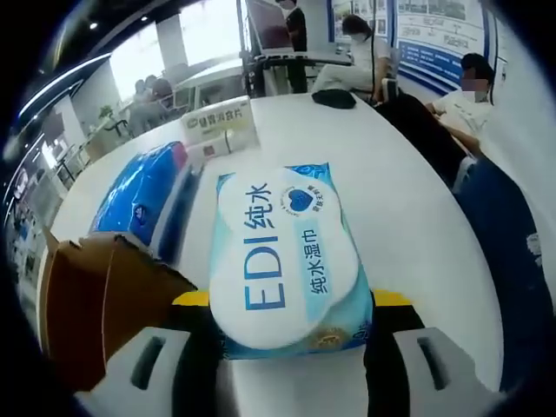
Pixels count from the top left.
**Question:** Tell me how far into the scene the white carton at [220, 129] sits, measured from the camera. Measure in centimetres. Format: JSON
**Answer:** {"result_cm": 25.5}

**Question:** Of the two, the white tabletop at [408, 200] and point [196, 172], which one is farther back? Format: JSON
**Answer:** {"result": "point [196, 172]"}

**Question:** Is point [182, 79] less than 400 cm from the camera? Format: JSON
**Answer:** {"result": true}

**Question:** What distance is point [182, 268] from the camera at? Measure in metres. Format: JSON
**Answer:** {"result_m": 0.146}

